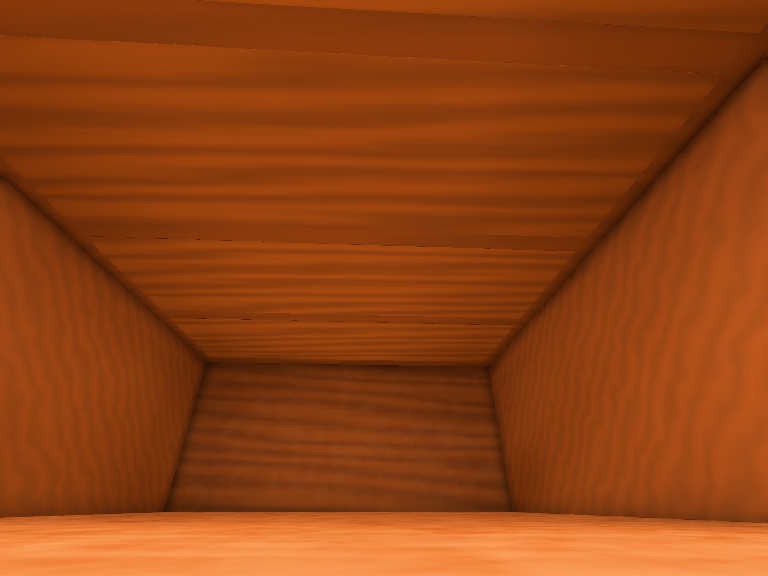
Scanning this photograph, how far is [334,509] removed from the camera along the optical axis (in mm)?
992

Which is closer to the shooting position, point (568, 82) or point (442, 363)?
point (568, 82)

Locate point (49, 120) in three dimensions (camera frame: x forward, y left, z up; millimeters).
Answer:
(447, 435, 218)

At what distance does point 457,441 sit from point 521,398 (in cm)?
27.2

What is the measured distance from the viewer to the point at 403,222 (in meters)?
0.608

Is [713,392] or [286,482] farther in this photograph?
[286,482]

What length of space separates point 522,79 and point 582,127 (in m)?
0.117

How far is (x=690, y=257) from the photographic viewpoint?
469 mm

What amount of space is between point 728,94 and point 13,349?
1.072 metres

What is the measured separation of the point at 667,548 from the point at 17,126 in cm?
75.6

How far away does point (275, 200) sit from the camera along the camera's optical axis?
56.4cm

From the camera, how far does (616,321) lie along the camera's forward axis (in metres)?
0.607

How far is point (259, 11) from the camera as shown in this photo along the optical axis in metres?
0.349

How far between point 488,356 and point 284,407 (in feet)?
2.293

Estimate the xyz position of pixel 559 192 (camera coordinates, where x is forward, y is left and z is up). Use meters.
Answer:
(0.550, -0.280, 0.153)

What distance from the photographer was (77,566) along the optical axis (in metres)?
0.107

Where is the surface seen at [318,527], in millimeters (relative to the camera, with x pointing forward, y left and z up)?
(299, 57, -208)

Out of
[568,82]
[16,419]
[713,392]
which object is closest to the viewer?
[568,82]

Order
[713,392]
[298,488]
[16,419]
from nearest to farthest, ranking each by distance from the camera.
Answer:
[713,392] → [16,419] → [298,488]

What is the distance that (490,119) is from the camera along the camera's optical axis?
1.463 ft

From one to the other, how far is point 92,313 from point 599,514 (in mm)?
1062

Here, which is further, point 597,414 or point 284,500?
point 284,500

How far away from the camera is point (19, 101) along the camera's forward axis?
42.6 centimetres
